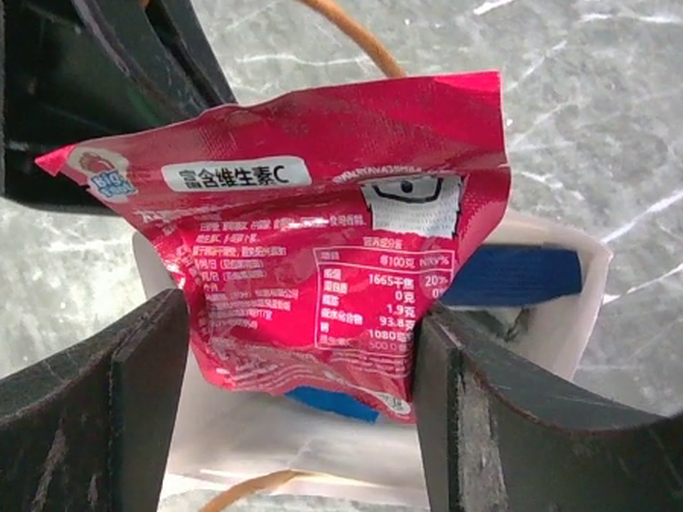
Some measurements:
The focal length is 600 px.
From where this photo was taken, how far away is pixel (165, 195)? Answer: From the viewpoint of this photo, pixel (165, 195) is 11.8cm away.
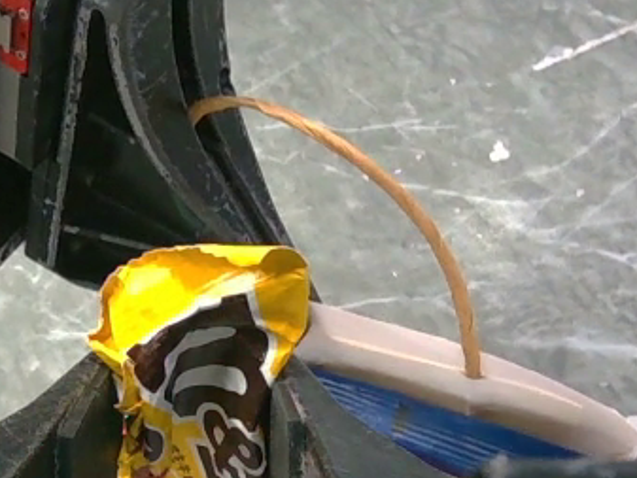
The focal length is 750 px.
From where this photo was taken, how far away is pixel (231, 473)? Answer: From the viewpoint of this photo, pixel (231, 473) is 13.0cm away.
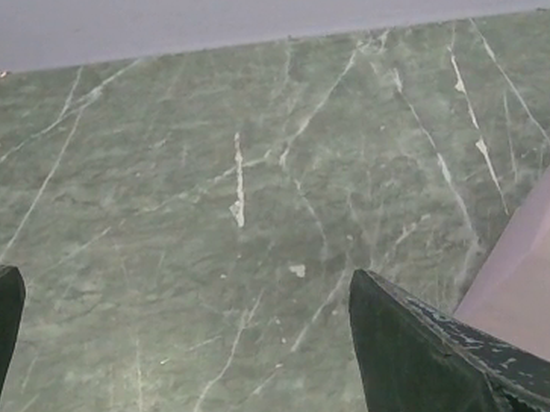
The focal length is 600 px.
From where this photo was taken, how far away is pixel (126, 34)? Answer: From the viewpoint of this photo, pixel (126, 34) is 62.4cm away.
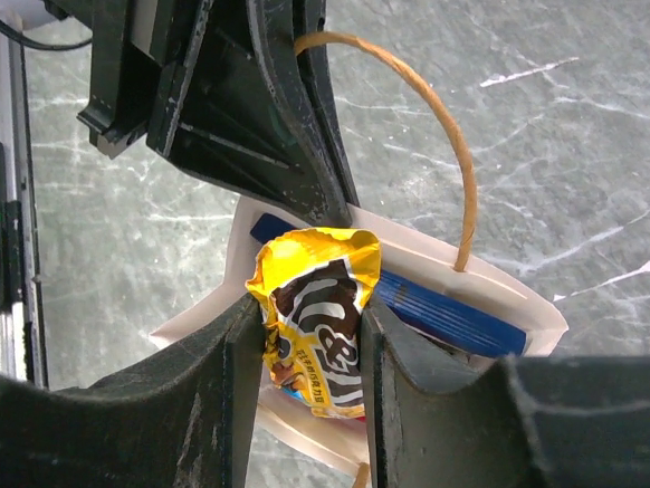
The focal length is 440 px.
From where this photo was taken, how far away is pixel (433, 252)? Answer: From the viewpoint of this photo, pixel (433, 252) is 18.7cm away.
